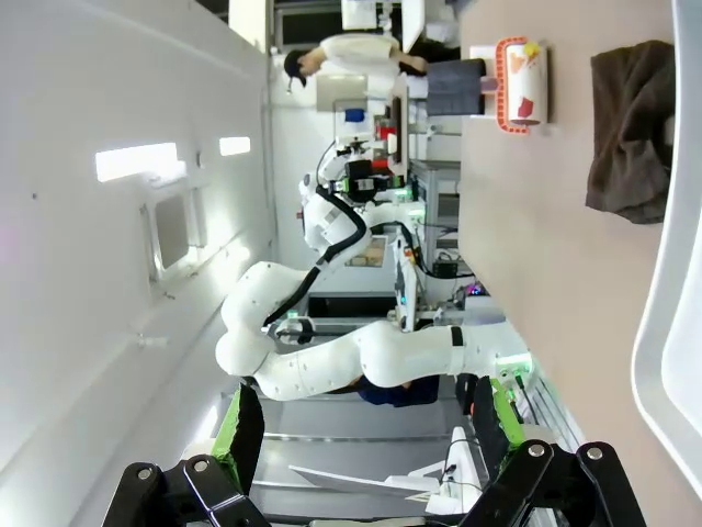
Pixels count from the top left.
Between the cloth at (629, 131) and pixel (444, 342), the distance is 65.9 centimeters.
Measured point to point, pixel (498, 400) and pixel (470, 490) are 98.7 centimeters apart.
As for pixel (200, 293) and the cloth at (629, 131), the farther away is pixel (200, 293).
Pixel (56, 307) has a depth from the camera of 157.6 centimeters.
